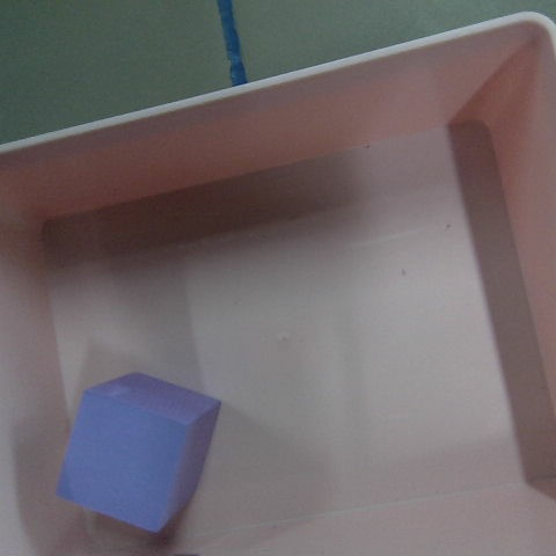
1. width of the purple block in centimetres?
~7.9 cm
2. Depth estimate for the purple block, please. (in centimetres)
~28.7 cm
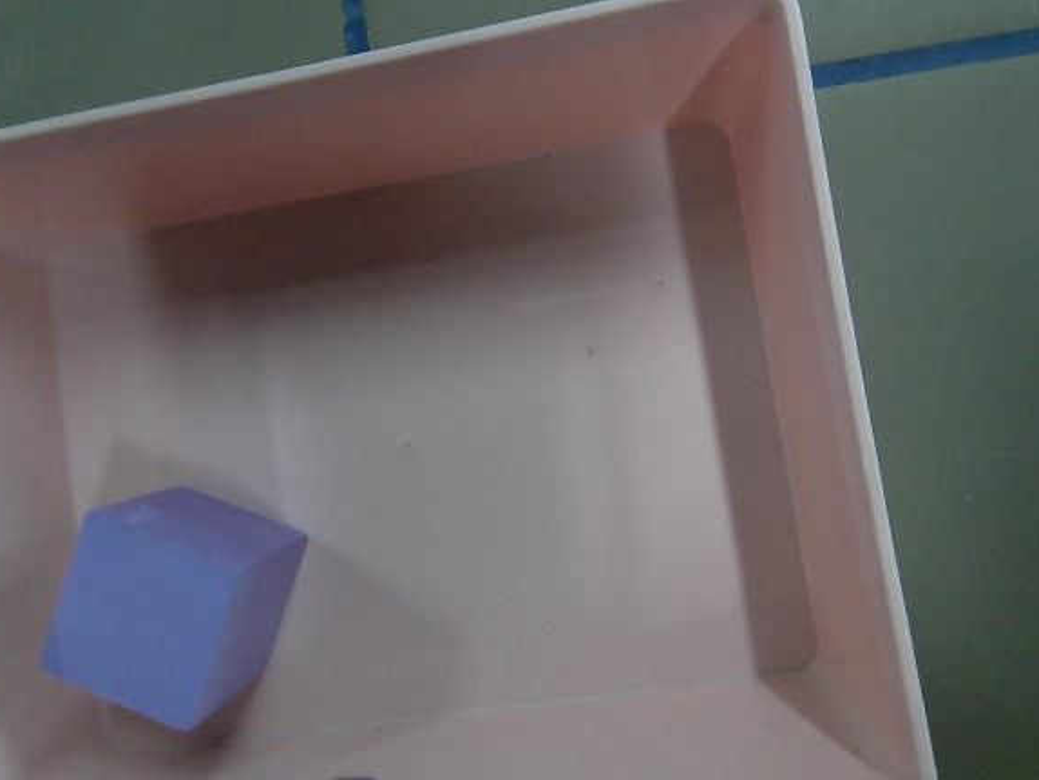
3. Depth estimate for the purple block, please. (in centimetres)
~29.7 cm
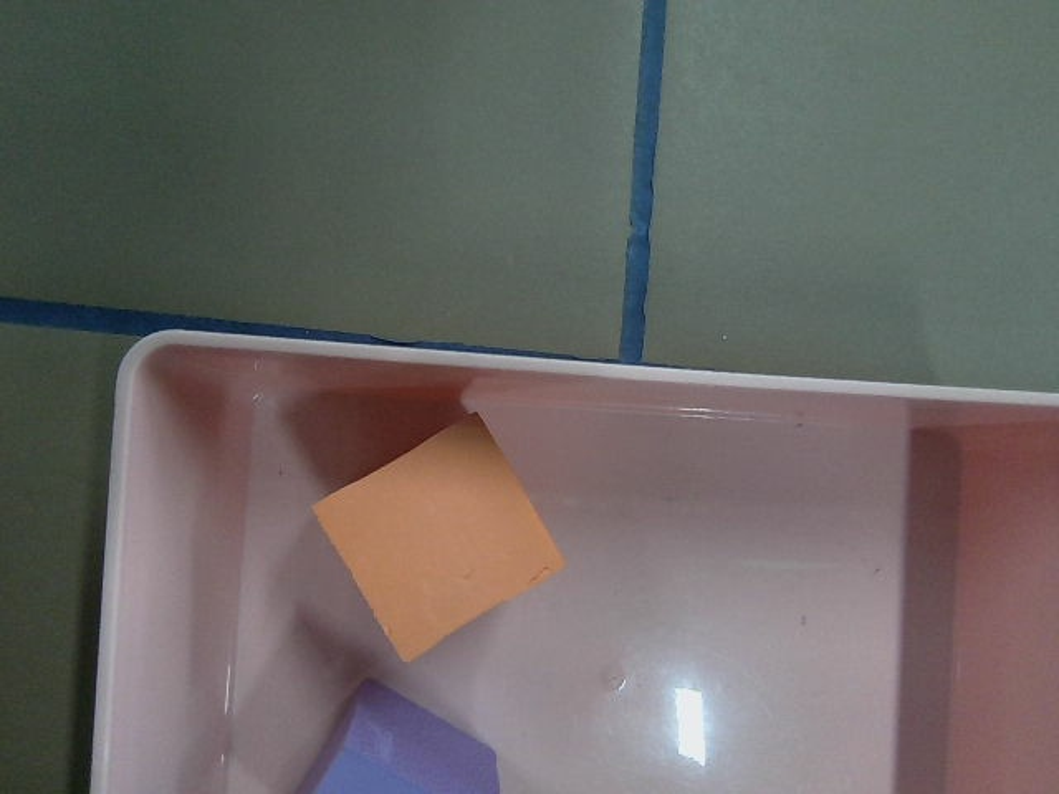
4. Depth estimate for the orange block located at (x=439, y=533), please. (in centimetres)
~25.6 cm
